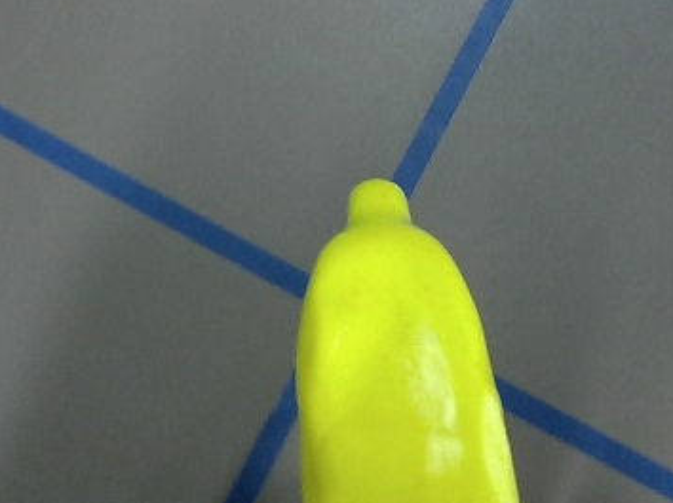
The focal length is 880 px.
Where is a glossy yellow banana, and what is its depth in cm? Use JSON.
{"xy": [409, 484], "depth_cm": 13.5}
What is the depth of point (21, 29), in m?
0.360
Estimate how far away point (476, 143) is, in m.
0.359
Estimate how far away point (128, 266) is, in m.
0.346
